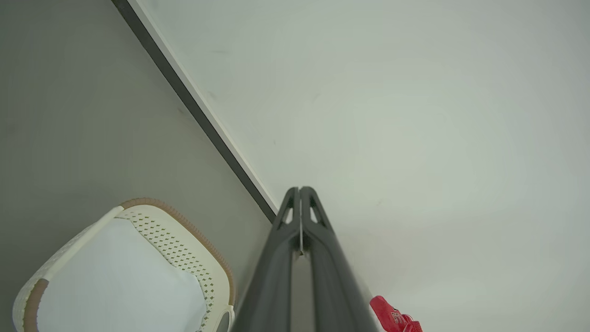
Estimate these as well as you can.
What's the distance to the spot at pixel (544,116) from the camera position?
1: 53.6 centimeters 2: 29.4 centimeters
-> 1: 53.6 centimeters
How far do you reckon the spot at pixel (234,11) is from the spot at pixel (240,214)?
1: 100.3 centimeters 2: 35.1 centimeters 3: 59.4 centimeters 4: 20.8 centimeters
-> 3: 59.4 centimeters
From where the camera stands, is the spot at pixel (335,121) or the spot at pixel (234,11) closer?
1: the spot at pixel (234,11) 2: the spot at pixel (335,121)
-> 1: the spot at pixel (234,11)
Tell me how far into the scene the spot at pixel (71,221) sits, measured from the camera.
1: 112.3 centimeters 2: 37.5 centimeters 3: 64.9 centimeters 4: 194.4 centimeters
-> 2: 37.5 centimeters
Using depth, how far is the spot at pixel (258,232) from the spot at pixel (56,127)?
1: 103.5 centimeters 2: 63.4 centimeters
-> 2: 63.4 centimeters
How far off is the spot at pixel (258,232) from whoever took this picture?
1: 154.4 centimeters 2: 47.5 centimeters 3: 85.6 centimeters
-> 3: 85.6 centimeters
